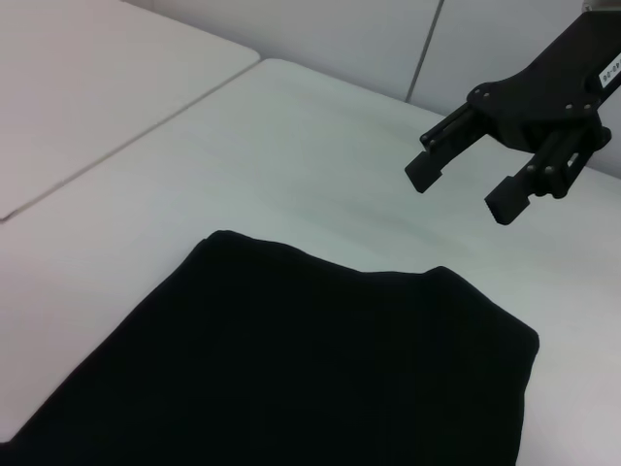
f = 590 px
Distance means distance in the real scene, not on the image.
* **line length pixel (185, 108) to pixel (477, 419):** 43.3 cm
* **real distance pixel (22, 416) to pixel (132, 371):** 5.9 cm
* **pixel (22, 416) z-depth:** 30.8 cm
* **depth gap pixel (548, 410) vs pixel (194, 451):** 8.8 cm
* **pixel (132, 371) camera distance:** 33.8 cm
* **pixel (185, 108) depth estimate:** 63.1 cm
